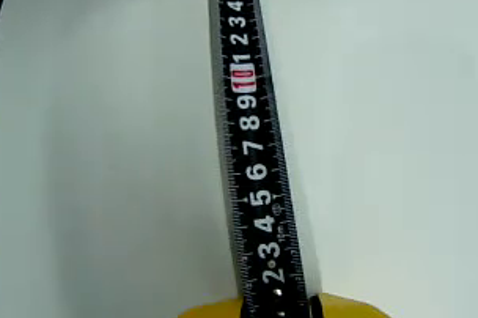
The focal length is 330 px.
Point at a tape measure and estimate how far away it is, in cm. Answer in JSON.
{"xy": [263, 216], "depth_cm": 11.9}
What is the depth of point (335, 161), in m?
0.14
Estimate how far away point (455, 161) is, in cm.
13.9
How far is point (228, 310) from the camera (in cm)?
9.2
